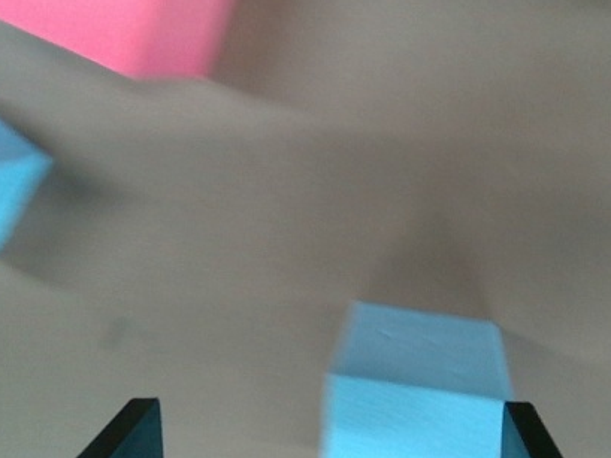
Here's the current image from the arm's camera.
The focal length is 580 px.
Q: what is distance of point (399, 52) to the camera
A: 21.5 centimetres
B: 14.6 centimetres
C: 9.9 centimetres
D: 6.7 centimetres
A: A
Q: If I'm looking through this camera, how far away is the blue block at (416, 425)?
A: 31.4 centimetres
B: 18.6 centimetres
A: B
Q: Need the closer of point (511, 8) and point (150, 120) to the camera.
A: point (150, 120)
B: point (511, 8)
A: B
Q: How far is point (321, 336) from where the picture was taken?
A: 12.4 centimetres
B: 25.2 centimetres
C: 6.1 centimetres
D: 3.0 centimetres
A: B
